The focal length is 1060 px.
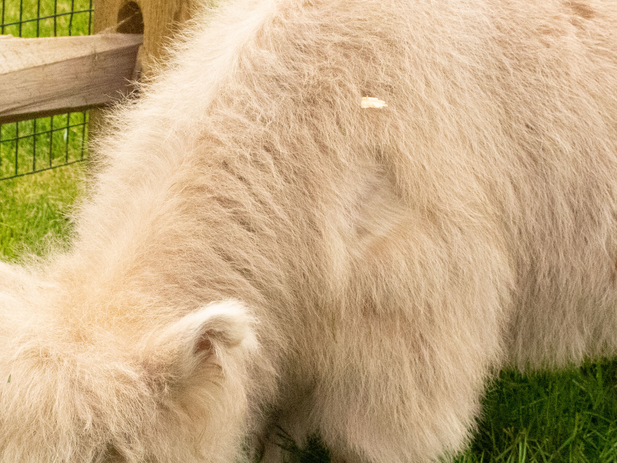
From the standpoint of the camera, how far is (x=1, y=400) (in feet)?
7.43

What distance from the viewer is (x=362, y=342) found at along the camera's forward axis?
275 centimetres

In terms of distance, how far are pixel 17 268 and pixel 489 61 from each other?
1.36 metres

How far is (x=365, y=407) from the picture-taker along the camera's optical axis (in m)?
2.83

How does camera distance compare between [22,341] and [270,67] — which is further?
[270,67]

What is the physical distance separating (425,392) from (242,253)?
0.64 m

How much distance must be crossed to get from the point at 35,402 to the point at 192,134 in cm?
81

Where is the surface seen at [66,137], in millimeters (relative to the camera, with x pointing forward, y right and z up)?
(5096, -1174, 456)

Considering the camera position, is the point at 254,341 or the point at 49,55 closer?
the point at 254,341

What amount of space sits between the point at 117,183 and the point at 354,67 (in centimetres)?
68

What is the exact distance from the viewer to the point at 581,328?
333 cm

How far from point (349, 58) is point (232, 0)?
0.52 m

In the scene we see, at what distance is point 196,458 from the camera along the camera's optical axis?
2.54 meters

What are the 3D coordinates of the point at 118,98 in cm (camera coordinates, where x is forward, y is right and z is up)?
(403, -72, 51)

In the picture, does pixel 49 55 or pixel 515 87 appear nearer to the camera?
pixel 515 87

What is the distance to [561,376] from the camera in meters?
4.02

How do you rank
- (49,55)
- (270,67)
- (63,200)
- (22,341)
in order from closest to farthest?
(22,341)
(270,67)
(49,55)
(63,200)

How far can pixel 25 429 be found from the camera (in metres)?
2.25

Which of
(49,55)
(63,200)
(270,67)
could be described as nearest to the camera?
(270,67)

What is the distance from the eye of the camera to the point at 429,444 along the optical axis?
9.53 ft

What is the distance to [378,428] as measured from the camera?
2848 millimetres

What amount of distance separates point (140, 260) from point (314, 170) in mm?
487

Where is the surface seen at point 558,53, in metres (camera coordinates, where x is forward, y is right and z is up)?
(2.99, 0.67, 0.48)
